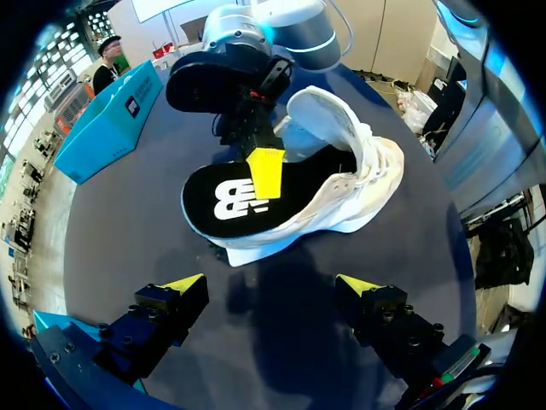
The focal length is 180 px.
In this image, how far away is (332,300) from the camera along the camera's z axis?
188mm

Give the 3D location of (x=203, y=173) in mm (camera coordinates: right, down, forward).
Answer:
(-54, -28, 134)

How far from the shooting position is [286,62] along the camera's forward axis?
0.360 ft

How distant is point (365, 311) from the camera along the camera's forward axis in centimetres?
6.6

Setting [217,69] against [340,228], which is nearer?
[217,69]

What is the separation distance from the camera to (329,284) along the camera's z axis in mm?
196

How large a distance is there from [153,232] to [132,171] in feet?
0.576

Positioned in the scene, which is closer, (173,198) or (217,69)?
(217,69)

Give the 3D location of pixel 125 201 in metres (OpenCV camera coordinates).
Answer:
(-0.288, -0.015, 0.271)

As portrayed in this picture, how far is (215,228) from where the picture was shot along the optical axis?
0.412ft

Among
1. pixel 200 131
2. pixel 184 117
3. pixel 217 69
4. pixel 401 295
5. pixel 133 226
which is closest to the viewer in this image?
pixel 401 295

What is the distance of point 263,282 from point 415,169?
32.3 cm

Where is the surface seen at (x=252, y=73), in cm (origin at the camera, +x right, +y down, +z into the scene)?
(-1.8, -12.4, 13.2)

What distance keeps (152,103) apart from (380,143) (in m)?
0.611

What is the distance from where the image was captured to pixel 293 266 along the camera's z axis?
0.209 metres

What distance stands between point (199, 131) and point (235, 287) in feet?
0.977

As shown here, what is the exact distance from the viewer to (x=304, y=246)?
21.8 centimetres

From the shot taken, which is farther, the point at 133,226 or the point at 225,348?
the point at 133,226

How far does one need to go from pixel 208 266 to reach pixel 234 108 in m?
0.188

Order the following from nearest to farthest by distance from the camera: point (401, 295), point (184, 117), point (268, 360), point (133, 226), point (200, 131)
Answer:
1. point (401, 295)
2. point (268, 360)
3. point (133, 226)
4. point (200, 131)
5. point (184, 117)

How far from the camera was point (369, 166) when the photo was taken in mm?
150

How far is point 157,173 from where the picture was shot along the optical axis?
11.32 inches

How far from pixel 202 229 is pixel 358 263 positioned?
18.7cm
